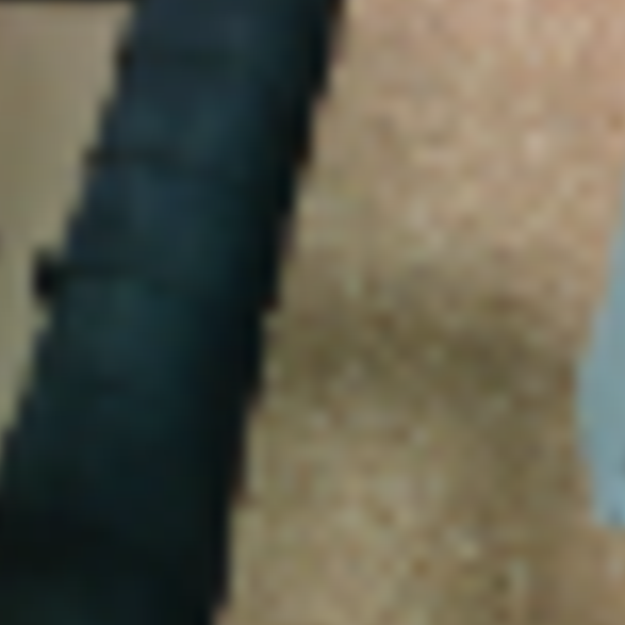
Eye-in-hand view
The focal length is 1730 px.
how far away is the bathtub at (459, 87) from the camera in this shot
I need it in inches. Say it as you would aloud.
Bathtub not found.
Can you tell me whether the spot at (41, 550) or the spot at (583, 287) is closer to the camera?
The spot at (41, 550).
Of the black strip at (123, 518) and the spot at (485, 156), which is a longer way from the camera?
The spot at (485, 156).
